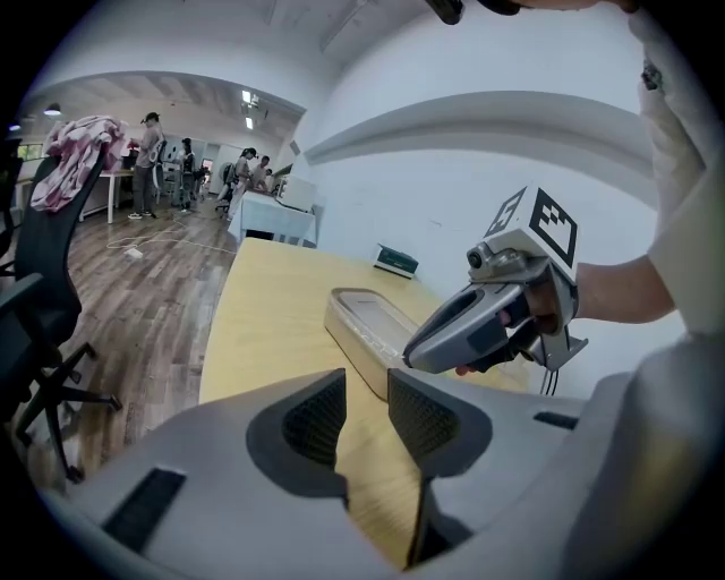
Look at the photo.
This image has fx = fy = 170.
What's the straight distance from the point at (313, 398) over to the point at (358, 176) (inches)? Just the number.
51.5
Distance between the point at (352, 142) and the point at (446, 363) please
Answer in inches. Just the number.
66.1
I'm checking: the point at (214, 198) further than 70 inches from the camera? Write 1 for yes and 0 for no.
1
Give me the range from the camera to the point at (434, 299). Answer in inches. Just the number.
21.0
